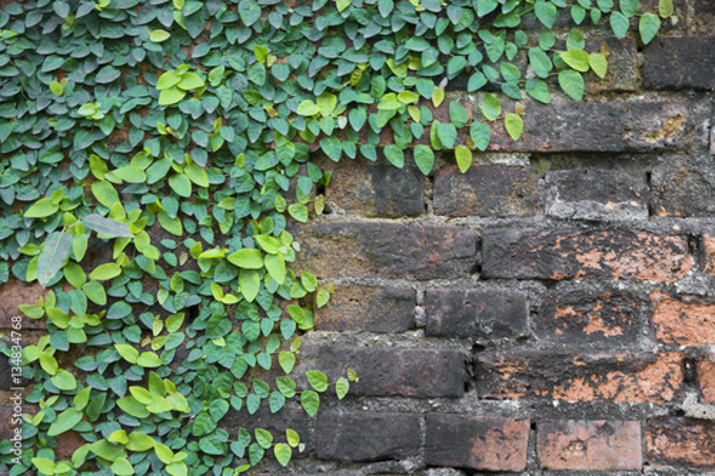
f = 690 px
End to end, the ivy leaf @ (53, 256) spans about 6.0 centimetres.
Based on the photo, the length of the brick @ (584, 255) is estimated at 22.8 centimetres.
